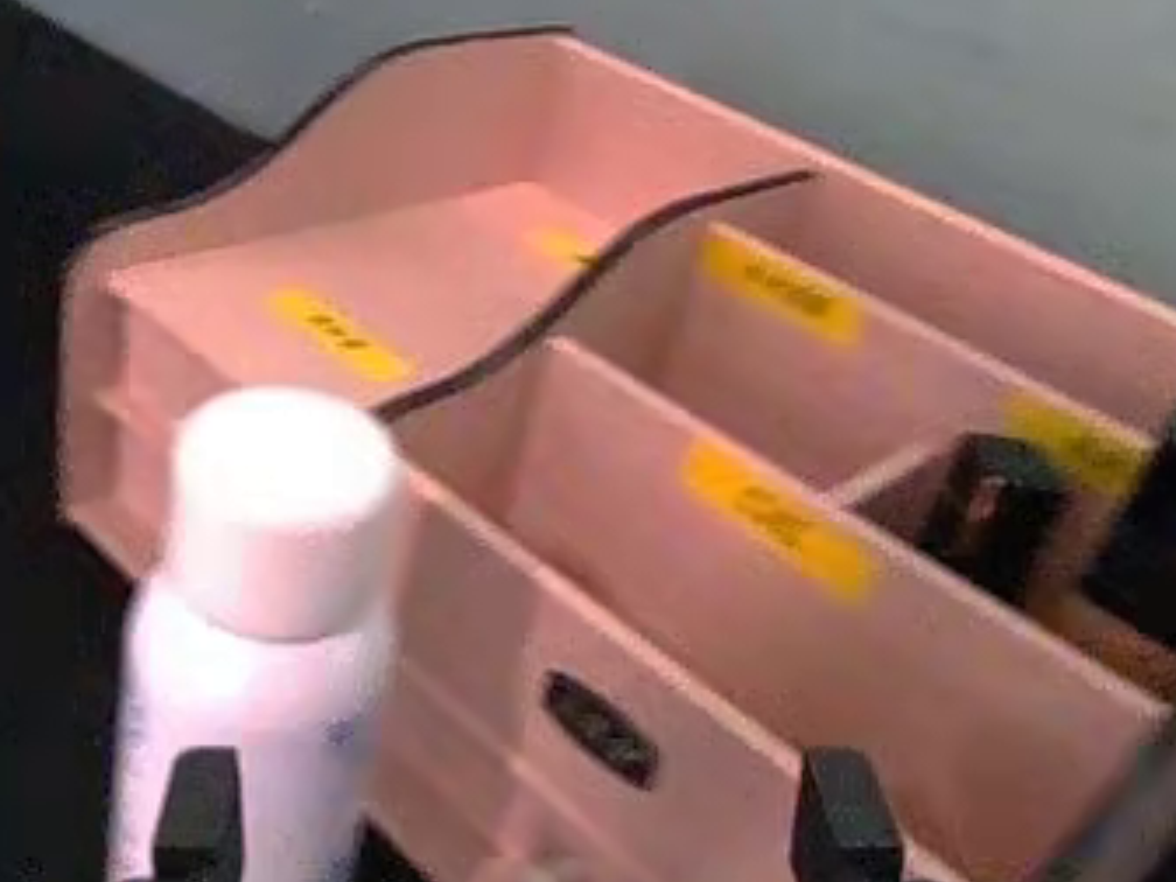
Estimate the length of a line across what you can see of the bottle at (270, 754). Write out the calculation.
Actual size ≈ 4.1 cm
Opposite edges: (119, 727), (367, 772)
Size in pixels = √((367 − 119)² + (772 − 727)²) = 252 px
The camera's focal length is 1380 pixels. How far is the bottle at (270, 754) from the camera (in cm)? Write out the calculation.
Distance from the camera = focal length × actual size ÷ size in pixels = 1380 × 4.1 ÷ 252 = 22.5 cm
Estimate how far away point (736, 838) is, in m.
0.26
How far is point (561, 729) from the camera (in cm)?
28.8
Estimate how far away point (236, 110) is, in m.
0.72
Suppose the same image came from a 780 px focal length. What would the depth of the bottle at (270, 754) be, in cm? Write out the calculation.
Distance from the camera = focal length × actual size ÷ size in pixels = 780 × 4.1 ÷ 252 = 12.7 cm
